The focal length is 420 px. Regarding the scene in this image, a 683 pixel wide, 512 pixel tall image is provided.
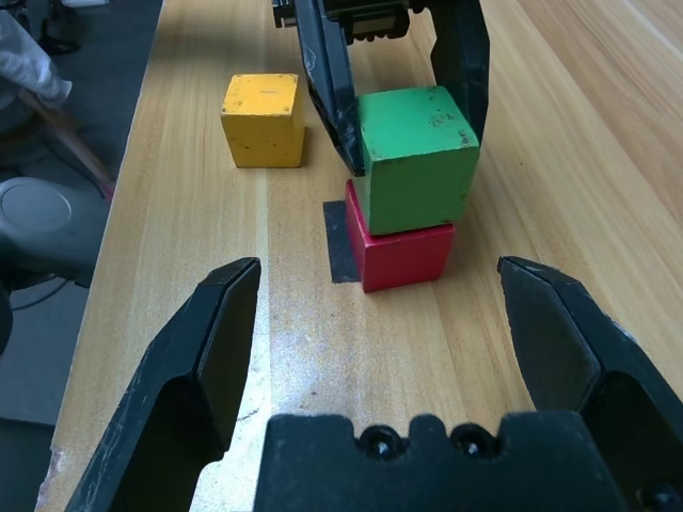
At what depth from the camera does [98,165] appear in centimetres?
119.4

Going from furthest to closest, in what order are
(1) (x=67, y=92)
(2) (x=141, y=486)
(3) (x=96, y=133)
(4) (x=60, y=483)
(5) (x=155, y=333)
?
1. (3) (x=96, y=133)
2. (1) (x=67, y=92)
3. (5) (x=155, y=333)
4. (4) (x=60, y=483)
5. (2) (x=141, y=486)

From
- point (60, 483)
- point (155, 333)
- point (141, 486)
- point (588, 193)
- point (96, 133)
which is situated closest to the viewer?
point (141, 486)

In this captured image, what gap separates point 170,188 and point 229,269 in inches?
6.22

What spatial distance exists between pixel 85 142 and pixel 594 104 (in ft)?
4.103

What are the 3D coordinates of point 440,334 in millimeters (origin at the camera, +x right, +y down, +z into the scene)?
(48, 36, 193)

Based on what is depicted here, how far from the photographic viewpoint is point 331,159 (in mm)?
259

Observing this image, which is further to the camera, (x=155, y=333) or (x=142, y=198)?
(x=142, y=198)

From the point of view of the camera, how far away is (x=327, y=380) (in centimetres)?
18.2

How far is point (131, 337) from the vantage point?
0.196 meters

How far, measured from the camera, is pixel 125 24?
1693 mm

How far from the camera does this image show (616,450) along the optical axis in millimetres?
74

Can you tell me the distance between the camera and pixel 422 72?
1.010 feet

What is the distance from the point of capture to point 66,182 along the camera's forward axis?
1.218 m

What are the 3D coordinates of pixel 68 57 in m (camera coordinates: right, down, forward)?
(-0.998, -0.742, 1.549)

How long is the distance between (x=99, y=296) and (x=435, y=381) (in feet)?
0.548

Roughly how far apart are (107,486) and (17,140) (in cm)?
129.5

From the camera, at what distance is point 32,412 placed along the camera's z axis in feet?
2.862

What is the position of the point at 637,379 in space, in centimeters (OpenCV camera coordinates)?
(5.1, 2.1, 7.1)

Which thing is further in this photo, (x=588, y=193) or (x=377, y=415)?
(x=588, y=193)

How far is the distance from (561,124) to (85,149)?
48.72 inches

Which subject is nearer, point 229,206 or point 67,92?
point 229,206

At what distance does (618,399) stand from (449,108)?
0.390 feet
